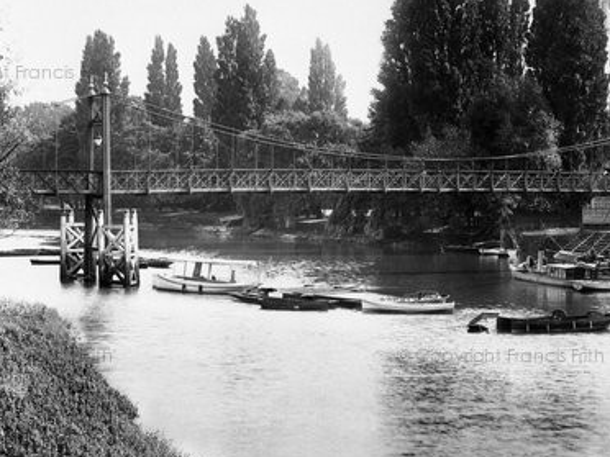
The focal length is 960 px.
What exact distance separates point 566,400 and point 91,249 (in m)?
38.1

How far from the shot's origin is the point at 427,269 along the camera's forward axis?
7018cm

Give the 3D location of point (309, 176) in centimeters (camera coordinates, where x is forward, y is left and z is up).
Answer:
(7733, -32, 421)

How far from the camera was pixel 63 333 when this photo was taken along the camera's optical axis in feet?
105

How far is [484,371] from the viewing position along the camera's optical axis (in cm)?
3424

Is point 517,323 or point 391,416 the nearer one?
point 391,416

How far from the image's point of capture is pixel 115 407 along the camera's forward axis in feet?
80.0

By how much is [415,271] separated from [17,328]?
44.0 m

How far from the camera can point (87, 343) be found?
124ft

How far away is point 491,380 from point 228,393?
900 cm

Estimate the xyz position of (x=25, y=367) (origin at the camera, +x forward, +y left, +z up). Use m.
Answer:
(23.93, 6.96, -3.47)

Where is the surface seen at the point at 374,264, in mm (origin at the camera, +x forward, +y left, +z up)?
(73656, -5298, -2742)

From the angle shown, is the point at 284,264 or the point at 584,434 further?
the point at 284,264

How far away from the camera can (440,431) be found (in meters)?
26.3

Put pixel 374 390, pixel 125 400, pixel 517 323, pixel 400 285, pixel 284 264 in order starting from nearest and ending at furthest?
pixel 125 400 → pixel 374 390 → pixel 517 323 → pixel 400 285 → pixel 284 264

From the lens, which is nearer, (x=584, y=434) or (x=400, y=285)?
(x=584, y=434)

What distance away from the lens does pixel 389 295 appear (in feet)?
177

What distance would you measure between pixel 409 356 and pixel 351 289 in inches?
689

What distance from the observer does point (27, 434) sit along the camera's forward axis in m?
19.4

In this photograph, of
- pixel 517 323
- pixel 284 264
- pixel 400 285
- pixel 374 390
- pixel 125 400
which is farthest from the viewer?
pixel 284 264

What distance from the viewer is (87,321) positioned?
43872 mm

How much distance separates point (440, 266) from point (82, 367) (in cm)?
4871

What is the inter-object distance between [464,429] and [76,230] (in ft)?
150
